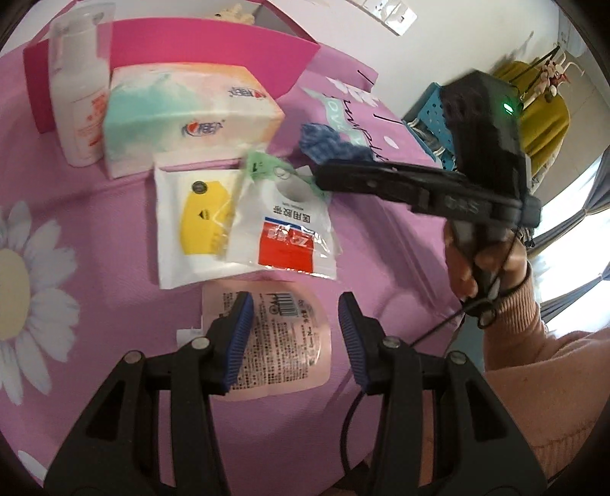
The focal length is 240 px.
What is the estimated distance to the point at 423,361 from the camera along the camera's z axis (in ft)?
0.21

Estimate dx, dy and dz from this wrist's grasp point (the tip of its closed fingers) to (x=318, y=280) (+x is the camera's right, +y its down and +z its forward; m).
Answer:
(0.017, -0.006, 0.036)

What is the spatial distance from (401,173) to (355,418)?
0.547ft

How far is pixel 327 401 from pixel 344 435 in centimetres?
3.3

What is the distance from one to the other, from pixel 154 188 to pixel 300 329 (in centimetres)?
13.0

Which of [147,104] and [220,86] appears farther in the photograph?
[220,86]

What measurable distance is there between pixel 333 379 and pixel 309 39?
316 millimetres

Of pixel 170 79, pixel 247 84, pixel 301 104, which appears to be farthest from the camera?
pixel 301 104

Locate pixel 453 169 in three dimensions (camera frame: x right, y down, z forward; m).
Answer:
(0.740, -0.330, 0.881)

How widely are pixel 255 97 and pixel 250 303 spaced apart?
136 mm

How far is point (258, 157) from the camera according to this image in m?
0.17

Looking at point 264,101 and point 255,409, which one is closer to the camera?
point 255,409

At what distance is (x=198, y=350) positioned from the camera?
71mm

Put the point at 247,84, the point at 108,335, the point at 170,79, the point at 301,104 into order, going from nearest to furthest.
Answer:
the point at 108,335
the point at 170,79
the point at 247,84
the point at 301,104

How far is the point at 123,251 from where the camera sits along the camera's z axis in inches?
4.37

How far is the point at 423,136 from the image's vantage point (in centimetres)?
73.2

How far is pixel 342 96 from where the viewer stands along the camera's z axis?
0.37 meters

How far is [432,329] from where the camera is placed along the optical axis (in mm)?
201

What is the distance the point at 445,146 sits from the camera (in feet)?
2.21

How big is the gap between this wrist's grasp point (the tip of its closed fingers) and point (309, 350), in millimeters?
30

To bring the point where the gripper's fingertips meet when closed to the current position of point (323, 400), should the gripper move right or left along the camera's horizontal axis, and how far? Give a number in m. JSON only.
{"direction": "right", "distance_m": 0.019}

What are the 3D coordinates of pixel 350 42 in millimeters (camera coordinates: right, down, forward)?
(122, -441, 374)

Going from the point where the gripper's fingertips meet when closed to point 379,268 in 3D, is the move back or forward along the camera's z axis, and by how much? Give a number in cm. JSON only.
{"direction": "forward", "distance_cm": 7.3}

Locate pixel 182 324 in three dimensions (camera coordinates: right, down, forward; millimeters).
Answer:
(-62, 46, 112)

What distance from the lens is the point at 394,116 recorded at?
17.31 inches

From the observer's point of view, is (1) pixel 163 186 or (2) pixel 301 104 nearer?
(1) pixel 163 186

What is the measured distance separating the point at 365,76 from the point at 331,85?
0.18 m
